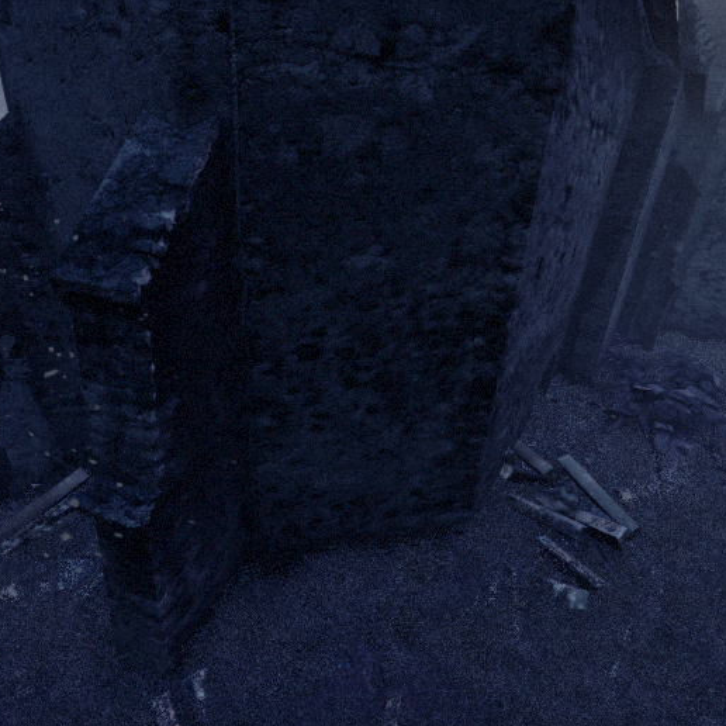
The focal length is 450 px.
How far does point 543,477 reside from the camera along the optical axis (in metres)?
6.99

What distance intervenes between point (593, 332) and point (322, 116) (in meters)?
8.68

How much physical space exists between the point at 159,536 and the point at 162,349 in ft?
5.39

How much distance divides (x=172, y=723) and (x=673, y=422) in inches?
368

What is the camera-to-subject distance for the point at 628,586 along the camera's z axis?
5664mm

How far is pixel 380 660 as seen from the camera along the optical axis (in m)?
4.84

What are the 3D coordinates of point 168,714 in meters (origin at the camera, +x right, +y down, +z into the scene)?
(-1.62, 2.96, 4.06)

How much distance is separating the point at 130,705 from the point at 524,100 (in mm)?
6571

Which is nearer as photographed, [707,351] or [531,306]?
[531,306]

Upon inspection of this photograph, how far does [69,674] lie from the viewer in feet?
14.8

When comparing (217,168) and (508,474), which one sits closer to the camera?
(217,168)

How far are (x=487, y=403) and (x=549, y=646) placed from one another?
266 cm

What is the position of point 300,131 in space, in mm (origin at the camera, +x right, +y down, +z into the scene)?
(-504, -1924, 3710)

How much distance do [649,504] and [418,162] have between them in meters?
6.43

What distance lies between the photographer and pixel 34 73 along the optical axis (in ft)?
14.7

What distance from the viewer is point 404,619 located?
521 centimetres

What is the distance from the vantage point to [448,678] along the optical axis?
4774mm

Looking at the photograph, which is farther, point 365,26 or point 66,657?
point 66,657

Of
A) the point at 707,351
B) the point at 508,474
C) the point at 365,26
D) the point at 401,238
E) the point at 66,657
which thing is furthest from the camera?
the point at 707,351

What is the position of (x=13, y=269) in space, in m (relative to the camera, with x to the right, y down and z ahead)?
(-3.95, -1.08, 5.41)

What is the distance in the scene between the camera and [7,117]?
191 inches

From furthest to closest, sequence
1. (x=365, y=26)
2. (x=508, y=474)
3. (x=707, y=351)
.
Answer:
(x=707, y=351) > (x=508, y=474) > (x=365, y=26)

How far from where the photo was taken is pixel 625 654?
4797mm
